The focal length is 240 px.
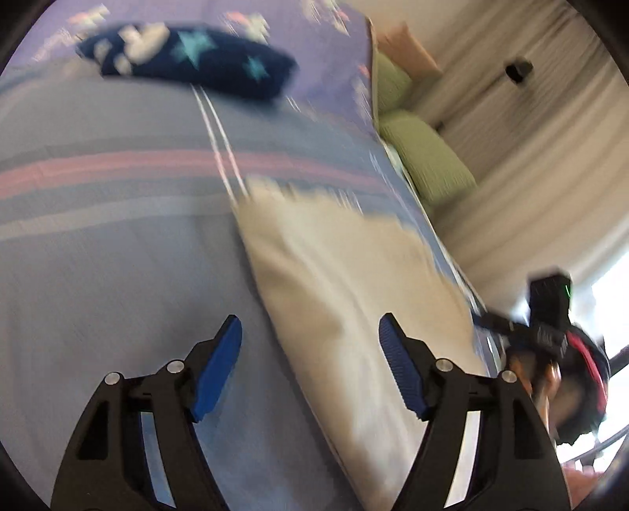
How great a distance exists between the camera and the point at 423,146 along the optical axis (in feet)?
3.17

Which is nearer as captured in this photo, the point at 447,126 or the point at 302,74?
the point at 302,74

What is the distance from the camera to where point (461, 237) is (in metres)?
1.10

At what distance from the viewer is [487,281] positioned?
99.0cm

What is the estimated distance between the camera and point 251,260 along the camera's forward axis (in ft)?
0.43

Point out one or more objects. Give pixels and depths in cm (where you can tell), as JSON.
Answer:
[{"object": "dark blue star-print garment", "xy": [189, 59]}, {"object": "green pillows", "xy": [425, 153], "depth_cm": 95.0}, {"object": "pale curtain", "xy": [531, 157]}]

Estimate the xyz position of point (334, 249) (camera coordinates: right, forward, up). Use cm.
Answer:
(1.6, 17.1, 0.4)

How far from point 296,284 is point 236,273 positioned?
33mm

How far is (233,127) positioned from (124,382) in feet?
0.73

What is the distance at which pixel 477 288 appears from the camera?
1.04 m

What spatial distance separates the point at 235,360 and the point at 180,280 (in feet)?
0.15

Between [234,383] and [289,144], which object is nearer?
[234,383]

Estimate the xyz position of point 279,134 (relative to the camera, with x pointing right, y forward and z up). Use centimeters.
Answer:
(-3.6, 24.4, 13.5)

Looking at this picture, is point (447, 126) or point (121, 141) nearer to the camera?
point (121, 141)

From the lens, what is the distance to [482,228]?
39.46 inches

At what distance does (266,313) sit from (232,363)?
38 millimetres

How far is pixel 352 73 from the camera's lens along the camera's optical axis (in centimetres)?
79.6

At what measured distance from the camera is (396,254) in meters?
0.22
